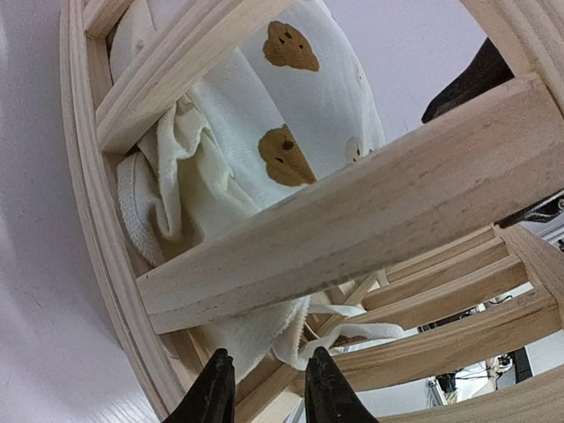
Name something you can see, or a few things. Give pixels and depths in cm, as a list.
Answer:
- slats (352, 211): 6.6 cm

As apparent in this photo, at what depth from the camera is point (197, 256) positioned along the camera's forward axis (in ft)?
0.301

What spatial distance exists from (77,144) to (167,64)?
83mm

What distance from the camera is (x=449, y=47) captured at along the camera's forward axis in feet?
1.908

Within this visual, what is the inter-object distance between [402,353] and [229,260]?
10.8 cm

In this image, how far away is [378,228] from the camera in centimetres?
6.3

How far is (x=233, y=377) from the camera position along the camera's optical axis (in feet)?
0.280

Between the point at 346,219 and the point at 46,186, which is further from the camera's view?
the point at 46,186

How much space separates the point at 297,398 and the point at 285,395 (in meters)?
0.011

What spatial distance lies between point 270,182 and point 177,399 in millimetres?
105

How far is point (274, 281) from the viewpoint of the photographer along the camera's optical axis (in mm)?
78

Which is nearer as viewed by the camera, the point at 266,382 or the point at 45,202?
the point at 266,382

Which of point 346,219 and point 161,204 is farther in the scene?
point 161,204

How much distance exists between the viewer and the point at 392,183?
0.061 meters

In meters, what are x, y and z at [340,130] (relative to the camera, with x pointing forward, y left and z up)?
(0.169, -0.038, 0.044)

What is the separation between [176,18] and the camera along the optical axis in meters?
0.093

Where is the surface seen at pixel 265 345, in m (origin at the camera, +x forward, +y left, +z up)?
(0.099, 0.003, -0.049)

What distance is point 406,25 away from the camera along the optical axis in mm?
607
